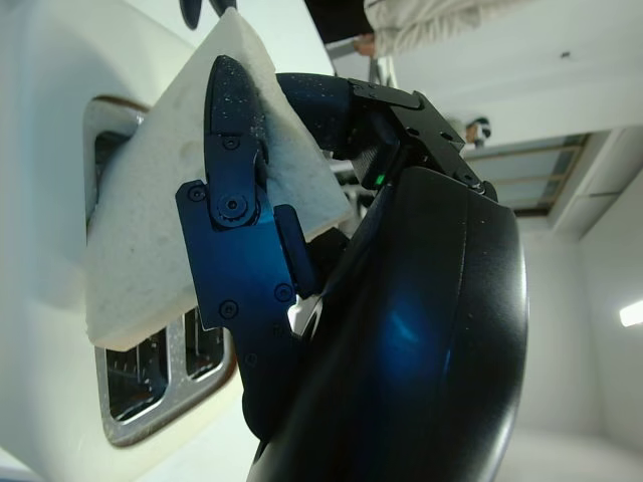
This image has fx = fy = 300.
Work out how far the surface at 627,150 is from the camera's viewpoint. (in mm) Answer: It's roughly 2838 mm from the lens.
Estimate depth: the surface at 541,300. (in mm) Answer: Somewhere near 3657 mm.
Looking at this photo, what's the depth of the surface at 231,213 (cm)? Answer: Its depth is about 7.0 cm.
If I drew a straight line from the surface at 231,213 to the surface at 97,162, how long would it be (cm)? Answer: approx 10.3 cm
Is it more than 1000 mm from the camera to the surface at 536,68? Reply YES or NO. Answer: YES
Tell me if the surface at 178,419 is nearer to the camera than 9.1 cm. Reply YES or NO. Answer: NO
